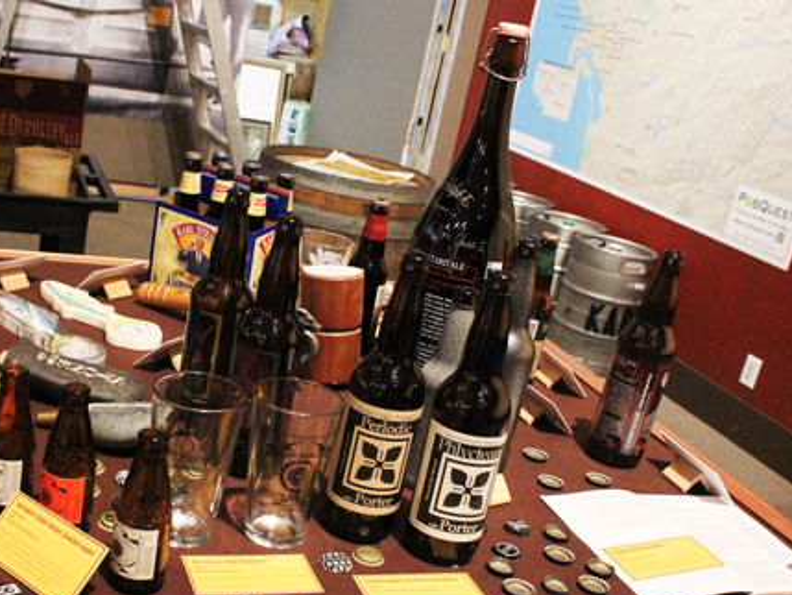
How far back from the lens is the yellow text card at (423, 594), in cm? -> Looks like 120.0 cm.
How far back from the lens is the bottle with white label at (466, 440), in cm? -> Looks like 118.8 cm.
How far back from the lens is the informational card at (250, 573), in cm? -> Looks like 116.6 cm.
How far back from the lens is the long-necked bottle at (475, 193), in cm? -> Looks like 145.2 cm.
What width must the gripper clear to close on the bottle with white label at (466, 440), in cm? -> I'd put it at 6.8 cm.
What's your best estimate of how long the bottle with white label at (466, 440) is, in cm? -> 27.5 cm.
